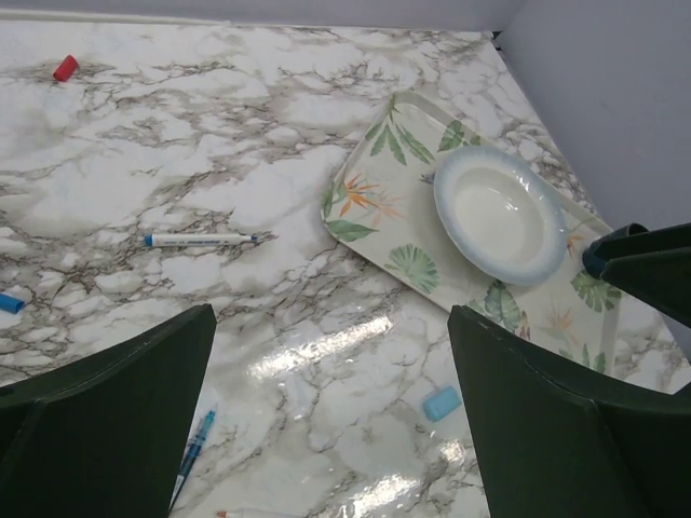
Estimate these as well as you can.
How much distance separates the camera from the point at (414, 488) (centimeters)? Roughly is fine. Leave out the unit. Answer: 42
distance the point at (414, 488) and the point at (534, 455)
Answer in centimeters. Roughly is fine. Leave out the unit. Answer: 39
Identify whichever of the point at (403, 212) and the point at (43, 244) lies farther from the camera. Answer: point at (403, 212)
